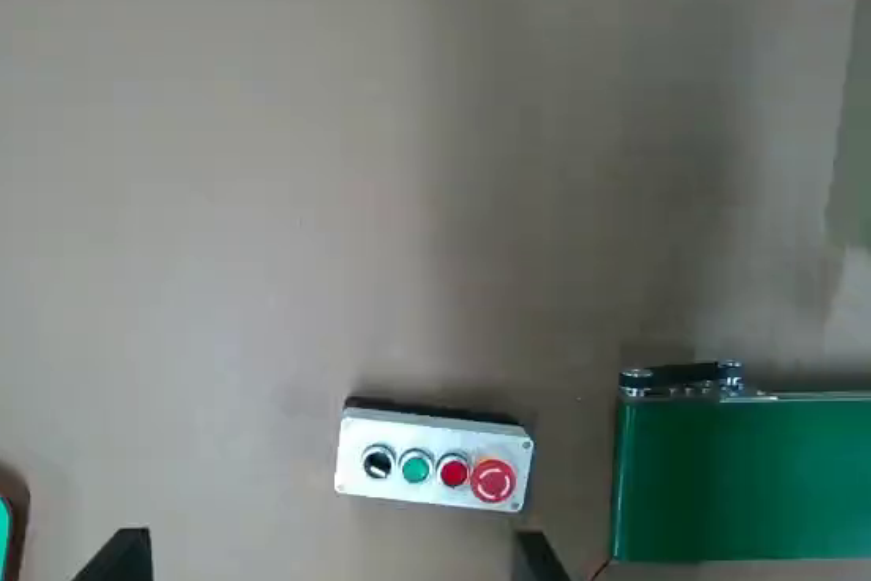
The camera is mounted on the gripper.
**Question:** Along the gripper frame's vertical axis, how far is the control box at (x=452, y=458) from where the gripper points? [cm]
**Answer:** 9.7 centimeters down

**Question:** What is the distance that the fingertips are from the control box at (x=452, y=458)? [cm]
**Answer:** 38.6 centimeters

